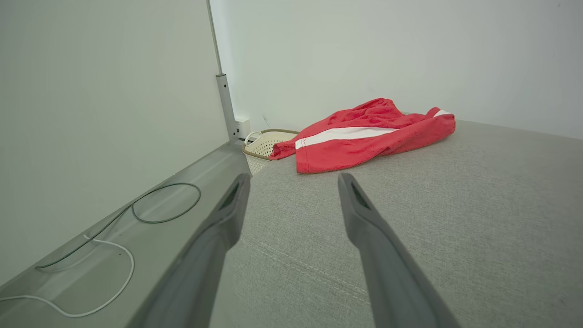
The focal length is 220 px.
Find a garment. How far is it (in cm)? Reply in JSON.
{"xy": [367, 131], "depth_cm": 38.1}
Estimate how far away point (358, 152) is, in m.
0.343
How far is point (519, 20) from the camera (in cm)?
47.0
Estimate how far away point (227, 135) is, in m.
1.019
